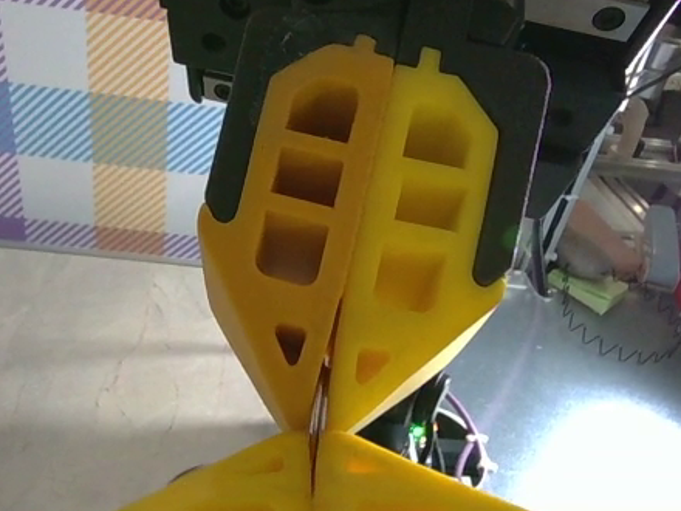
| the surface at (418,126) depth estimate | 10 centimeters |
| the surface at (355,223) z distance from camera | 10 centimeters |
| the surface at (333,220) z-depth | 10 centimeters |
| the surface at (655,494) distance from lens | 55 centimeters |
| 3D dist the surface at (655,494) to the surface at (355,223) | 58 centimeters |
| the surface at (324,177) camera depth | 10 centimeters |
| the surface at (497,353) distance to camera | 67 centimeters |
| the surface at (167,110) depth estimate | 68 centimeters |
